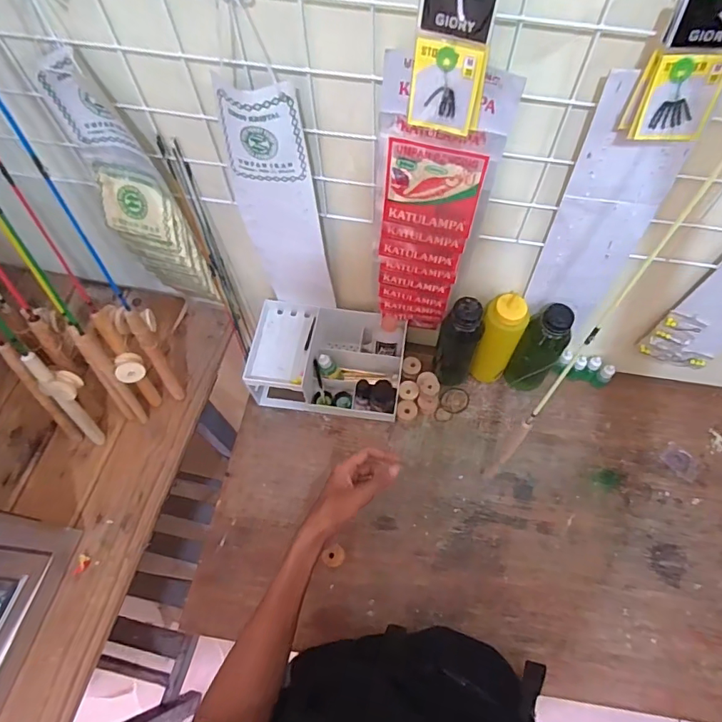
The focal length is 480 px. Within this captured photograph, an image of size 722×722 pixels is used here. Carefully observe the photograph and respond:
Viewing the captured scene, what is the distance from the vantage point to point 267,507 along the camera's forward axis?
71.9cm

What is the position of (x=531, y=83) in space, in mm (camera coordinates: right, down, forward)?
(154, -243, 426)

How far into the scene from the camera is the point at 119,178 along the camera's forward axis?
589mm

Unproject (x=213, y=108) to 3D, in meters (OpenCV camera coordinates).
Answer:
(-0.145, -0.253, 0.508)

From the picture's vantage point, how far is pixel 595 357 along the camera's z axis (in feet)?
2.47

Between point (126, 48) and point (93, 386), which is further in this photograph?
point (93, 386)

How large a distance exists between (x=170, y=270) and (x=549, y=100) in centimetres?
51.4

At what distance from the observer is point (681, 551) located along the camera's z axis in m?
0.66

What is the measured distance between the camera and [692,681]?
583 millimetres

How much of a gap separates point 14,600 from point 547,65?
0.76 m

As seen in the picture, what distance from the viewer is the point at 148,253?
649mm

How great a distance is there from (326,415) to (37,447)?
40.2cm

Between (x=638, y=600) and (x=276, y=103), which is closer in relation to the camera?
(x=276, y=103)

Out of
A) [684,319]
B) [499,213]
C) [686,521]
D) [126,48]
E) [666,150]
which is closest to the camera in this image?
[666,150]

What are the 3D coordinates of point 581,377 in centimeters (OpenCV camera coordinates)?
(37.2, 2.9, 77.2)

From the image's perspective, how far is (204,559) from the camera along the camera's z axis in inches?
26.67

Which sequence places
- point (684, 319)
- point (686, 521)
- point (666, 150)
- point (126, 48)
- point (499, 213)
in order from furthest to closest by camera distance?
point (686, 521) → point (684, 319) → point (499, 213) → point (126, 48) → point (666, 150)

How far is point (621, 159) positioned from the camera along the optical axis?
443mm

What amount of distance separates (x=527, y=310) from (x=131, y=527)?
60.1 cm

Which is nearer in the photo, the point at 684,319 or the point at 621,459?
the point at 684,319

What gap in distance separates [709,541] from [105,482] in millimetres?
865

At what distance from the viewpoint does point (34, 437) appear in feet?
2.27

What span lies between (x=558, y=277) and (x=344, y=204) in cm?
28.6
